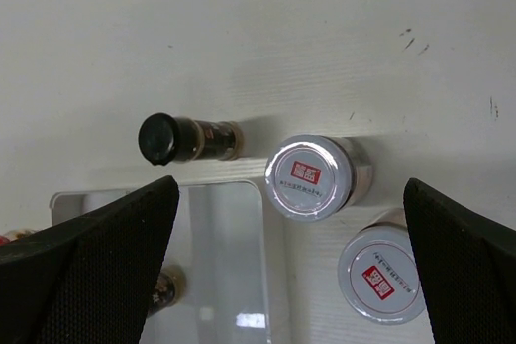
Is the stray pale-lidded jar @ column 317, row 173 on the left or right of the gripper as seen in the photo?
Right.
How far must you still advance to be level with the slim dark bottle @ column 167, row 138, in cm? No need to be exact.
Approx. 11 centimeters.
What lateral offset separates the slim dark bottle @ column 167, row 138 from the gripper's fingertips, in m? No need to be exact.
Left: 0.10 meters.
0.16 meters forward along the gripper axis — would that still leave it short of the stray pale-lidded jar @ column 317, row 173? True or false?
False.
